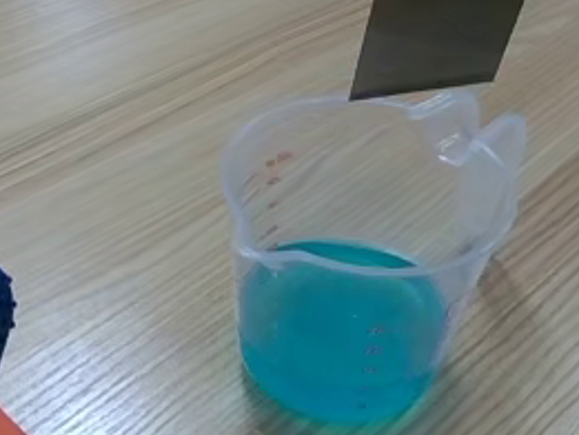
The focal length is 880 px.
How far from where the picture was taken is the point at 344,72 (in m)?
0.495

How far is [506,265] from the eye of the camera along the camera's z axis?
0.377m

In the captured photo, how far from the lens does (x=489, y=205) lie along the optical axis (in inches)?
11.47

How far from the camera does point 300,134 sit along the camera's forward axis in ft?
1.021

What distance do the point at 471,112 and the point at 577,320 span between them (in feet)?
0.329

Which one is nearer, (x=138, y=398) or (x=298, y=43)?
(x=138, y=398)

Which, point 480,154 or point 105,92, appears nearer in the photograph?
point 480,154

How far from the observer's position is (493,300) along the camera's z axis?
35.9cm

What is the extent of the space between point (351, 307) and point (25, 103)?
9.99 inches

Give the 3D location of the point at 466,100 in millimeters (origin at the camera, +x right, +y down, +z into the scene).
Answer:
(65, -43, 323)

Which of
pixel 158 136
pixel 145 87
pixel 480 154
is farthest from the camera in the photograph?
pixel 145 87

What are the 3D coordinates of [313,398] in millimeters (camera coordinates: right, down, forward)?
(8, 61, 293)

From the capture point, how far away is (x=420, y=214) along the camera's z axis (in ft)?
1.090

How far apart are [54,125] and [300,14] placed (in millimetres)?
184

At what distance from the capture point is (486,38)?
22.2cm

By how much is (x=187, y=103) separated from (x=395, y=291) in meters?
0.232

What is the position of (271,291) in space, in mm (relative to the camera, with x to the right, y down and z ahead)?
(-6, 23, 274)

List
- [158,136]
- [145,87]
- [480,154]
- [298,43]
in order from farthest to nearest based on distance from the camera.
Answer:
[298,43]
[145,87]
[158,136]
[480,154]

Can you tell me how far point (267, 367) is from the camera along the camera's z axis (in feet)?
0.980

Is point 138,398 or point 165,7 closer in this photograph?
point 138,398

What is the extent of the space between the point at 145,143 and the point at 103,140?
0.020 meters

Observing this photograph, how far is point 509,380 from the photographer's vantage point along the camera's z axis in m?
0.326

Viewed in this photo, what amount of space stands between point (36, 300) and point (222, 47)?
218 millimetres
